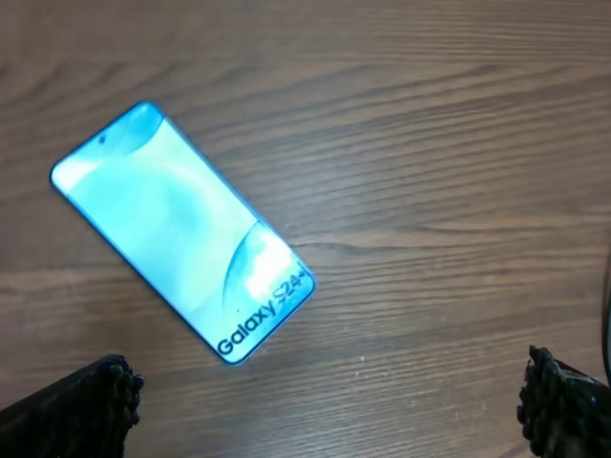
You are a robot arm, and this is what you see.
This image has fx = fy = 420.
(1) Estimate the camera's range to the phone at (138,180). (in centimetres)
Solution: 24.3 cm
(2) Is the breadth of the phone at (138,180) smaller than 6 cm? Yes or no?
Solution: no
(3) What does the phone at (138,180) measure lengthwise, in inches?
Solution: 6.1 in
